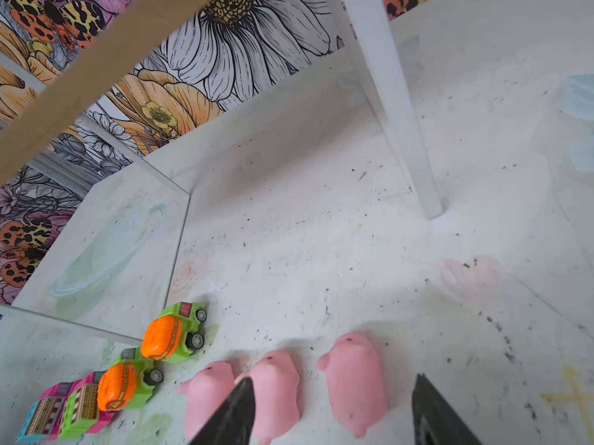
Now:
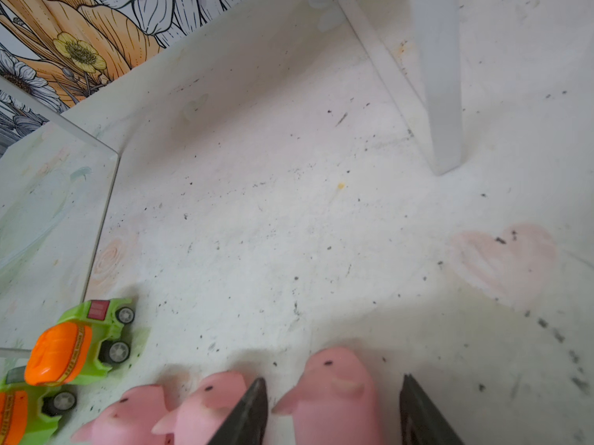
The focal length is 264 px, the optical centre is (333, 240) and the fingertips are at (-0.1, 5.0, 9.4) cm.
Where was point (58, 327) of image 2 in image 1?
[162, 318]
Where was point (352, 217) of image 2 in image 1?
[368, 247]
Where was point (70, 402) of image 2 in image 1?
[159, 377]
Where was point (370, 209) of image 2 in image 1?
[380, 242]
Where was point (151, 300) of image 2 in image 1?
[219, 305]
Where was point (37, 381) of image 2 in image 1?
[150, 354]
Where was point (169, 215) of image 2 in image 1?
[232, 243]
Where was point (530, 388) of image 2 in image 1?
[479, 360]
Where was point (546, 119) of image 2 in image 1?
[500, 183]
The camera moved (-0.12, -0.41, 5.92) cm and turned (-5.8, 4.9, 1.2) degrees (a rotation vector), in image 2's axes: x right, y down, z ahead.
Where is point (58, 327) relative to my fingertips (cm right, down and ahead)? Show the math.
In image 1: (162, 318)
Lens distortion: small
Corrected for the turn = (162, 318) rotated by (5.8, -4.9, -1.2) degrees = (135, 297)
Parallax in x = 135 - 58 = 77 px
Pixels from centre = 135 - 333 = -198 px
Depth = (focal length * move right - pixels from centre * move ahead) / parallax = (264 * (-0.12) - (-198) * 5.92) / 77 = (-31.68 - (-1172.16)) / 77 = 1140.48 / 77 = 14.8 cm
Right of the camera ≈ -15.4 cm
Down from the camera ≈ 4.5 cm
From the fingertips = (right, down, depth) - fingertips = (-15.4, 4.5, 14.8) - (-0.1, 5.0, 9.4) = (-15.3, -0.5, 5.4) cm
Would closing now pinch that exact spot? no
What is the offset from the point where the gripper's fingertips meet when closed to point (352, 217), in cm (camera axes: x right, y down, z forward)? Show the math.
In image 1: (368, 247)
Lens distortion: small
Corrected for the turn = (368, 247) rotated by (5.8, -4.9, -1.2) degrees = (345, 220)
Parallax in x = 345 - 352 = -7 px, too small to triangulate
Depth by eye ≈ 14.0 cm
Right of the camera = (x - centre x) * depth / focal length = (352 - 333) * 14.0 / 264 = 1.0 cm
Down from the camera = (y - centre y) * depth / focal length = (217 - 240) * 14.0 / 264 = -1.2 cm
From the fingertips = (right, down, depth) - fingertips = (1.0, -1.2, 14.0) - (-0.1, 5.0, 9.4) = (1.1, -6.2, 4.6) cm
Would closing now pinch that exact spot? no
